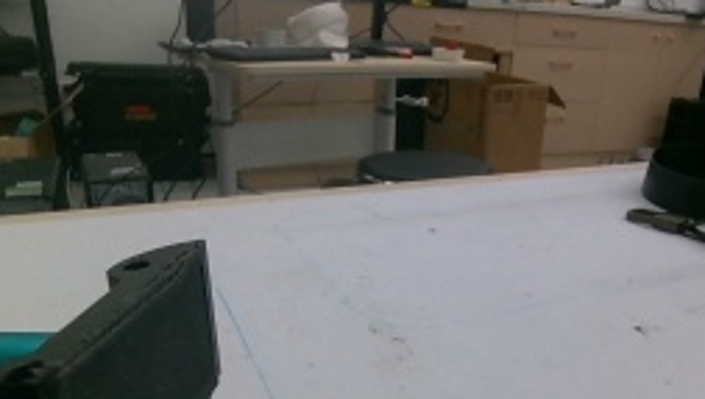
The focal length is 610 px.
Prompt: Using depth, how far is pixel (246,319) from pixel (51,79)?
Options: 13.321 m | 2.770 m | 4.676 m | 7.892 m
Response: 2.770 m

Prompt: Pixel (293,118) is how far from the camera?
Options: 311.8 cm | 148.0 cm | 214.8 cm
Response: 214.8 cm

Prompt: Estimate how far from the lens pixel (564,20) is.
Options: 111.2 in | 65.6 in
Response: 111.2 in

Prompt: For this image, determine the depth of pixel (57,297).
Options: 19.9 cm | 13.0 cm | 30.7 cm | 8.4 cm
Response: 30.7 cm

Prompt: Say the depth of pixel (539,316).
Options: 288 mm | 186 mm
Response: 288 mm

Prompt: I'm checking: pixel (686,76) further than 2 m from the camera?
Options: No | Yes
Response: Yes

